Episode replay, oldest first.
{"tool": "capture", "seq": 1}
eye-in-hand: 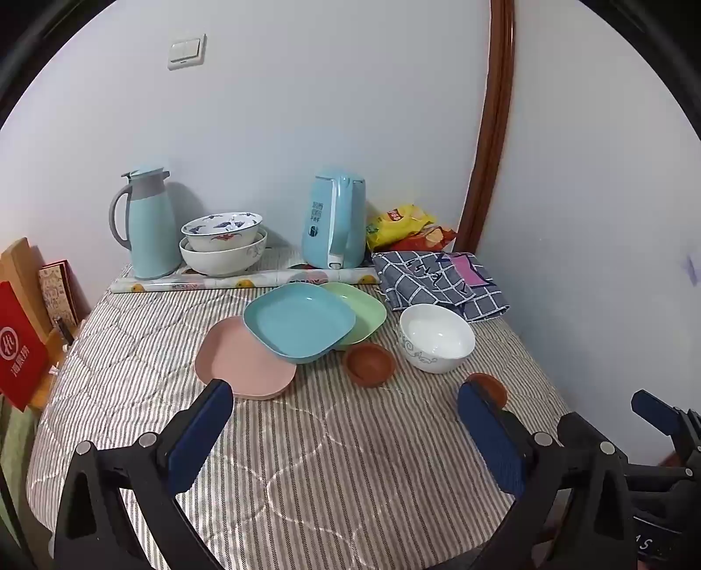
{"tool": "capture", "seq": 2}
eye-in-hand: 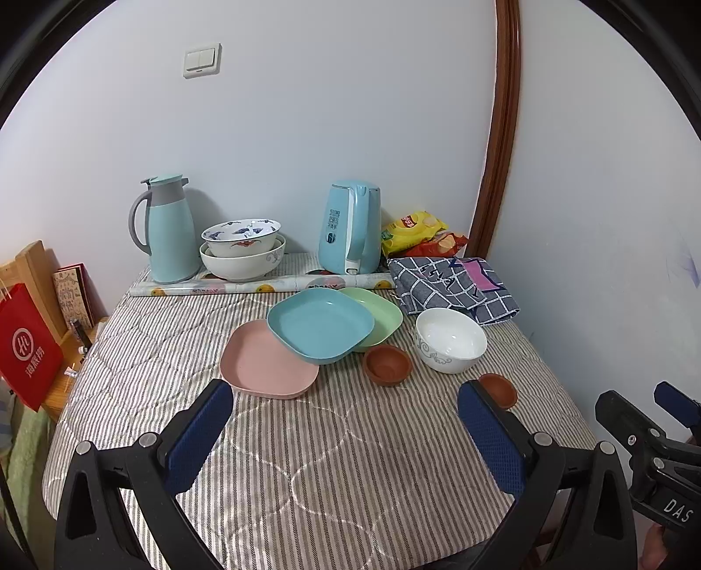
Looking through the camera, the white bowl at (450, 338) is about 0.44 m away.
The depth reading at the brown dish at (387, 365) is 0.40 m.
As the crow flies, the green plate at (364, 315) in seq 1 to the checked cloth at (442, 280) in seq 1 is 0.20 m.
